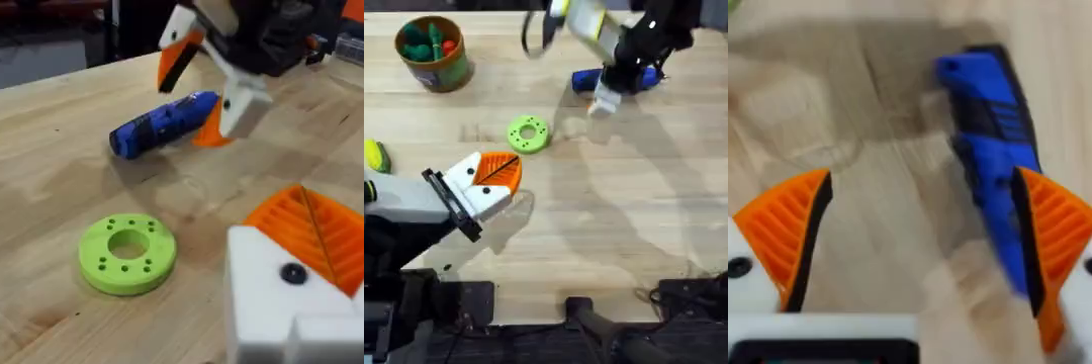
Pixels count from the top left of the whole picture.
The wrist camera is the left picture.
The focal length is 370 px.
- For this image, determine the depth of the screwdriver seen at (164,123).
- ~512 mm
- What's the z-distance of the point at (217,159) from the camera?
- ~510 mm
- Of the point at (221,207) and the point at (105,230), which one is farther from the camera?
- the point at (221,207)
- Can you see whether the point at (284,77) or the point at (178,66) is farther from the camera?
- the point at (284,77)
